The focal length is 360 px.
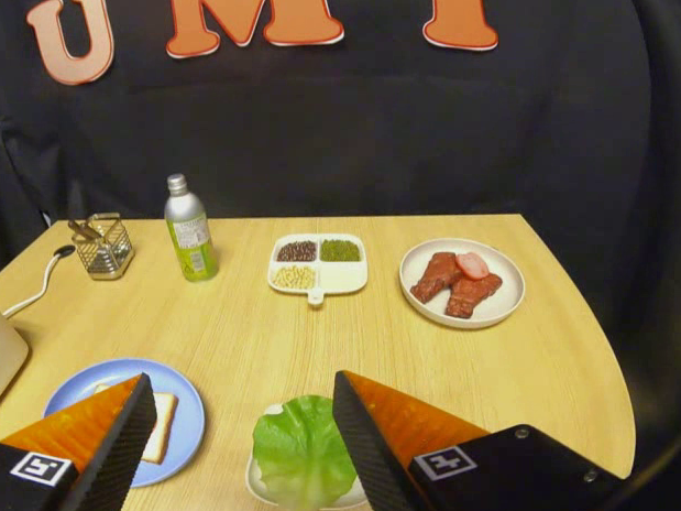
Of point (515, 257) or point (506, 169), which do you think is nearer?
point (515, 257)

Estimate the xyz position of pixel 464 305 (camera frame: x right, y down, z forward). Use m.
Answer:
(0.182, 0.082, 0.496)

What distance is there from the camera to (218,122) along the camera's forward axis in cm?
68.8

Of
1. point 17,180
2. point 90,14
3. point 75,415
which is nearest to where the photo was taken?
point 75,415

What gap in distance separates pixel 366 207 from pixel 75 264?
2.137ft

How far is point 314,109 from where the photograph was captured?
662mm

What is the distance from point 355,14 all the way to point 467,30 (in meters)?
0.221

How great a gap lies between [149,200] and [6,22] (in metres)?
0.800

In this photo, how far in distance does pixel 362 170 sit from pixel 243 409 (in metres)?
0.572

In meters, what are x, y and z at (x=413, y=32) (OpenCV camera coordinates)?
(0.170, -0.465, 0.551)

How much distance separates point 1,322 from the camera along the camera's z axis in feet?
1.052

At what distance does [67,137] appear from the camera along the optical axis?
728 millimetres

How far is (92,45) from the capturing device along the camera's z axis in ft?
1.809

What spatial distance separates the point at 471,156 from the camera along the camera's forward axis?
2.335ft

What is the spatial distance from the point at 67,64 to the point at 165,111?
336mm

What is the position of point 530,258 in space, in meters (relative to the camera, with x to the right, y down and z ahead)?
(0.373, 0.012, 0.631)

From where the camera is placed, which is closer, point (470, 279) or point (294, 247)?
point (470, 279)

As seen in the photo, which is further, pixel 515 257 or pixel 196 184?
pixel 196 184

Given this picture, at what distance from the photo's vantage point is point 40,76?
1.948 feet

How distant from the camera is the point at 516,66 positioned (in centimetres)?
57.8

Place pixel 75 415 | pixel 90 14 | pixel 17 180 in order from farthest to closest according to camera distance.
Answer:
pixel 17 180 > pixel 90 14 > pixel 75 415

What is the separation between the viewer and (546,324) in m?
0.490

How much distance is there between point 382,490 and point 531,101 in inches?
31.50
